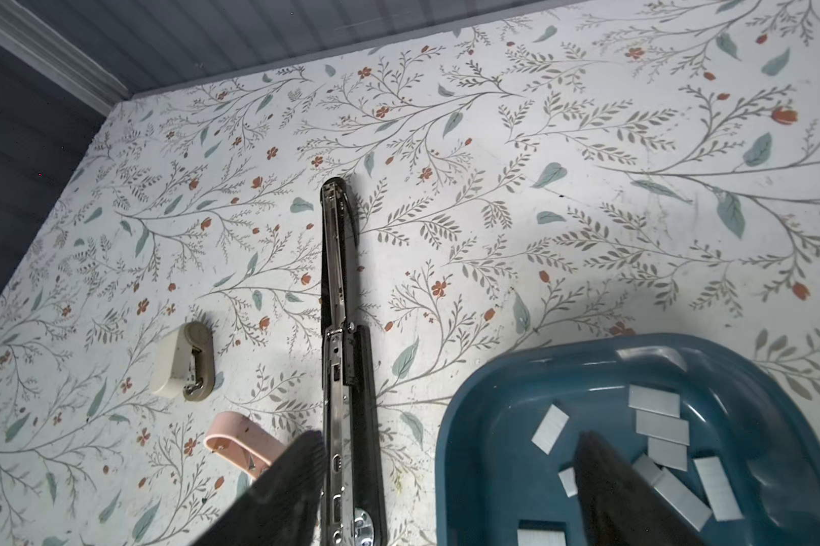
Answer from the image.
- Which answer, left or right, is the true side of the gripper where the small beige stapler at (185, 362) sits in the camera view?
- Left
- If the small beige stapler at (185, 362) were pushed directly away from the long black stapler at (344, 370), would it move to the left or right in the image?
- Left
